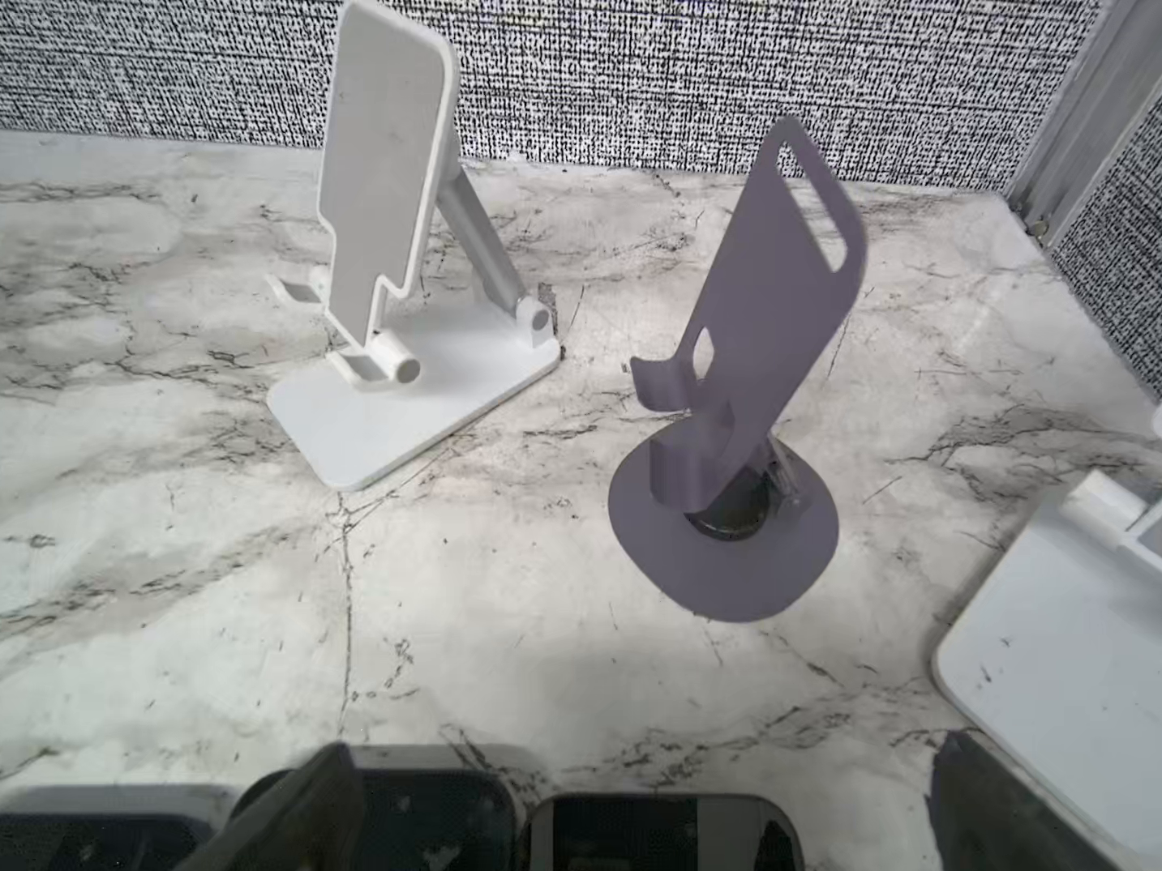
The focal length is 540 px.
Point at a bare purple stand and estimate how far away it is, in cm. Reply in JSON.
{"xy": [775, 301], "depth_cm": 12.7}
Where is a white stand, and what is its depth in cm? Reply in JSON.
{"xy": [392, 147], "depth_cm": 16.3}
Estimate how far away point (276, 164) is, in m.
0.345
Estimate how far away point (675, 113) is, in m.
0.381
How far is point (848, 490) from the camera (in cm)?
21.5
